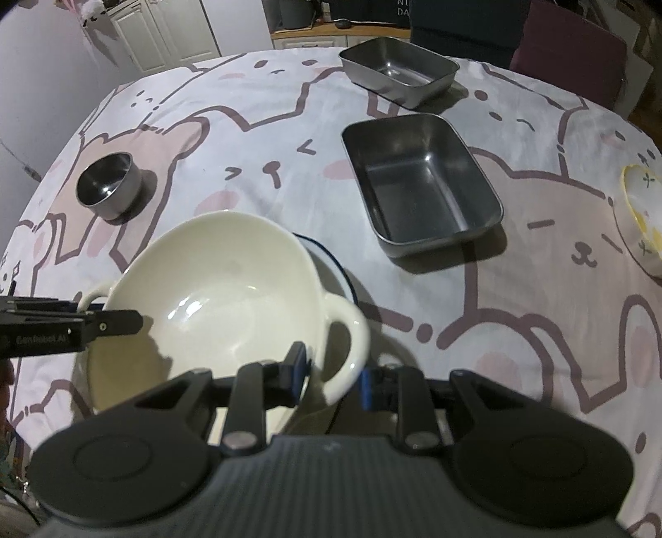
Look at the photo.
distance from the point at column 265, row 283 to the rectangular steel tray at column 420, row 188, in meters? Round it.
0.17 meters

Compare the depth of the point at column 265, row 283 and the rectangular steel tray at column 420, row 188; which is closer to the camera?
the point at column 265, row 283

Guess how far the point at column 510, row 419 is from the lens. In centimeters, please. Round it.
6 centimeters

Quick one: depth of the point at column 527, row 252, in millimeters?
238 millimeters

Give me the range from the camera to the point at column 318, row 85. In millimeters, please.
363 millimeters

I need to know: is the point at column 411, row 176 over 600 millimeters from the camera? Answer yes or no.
no

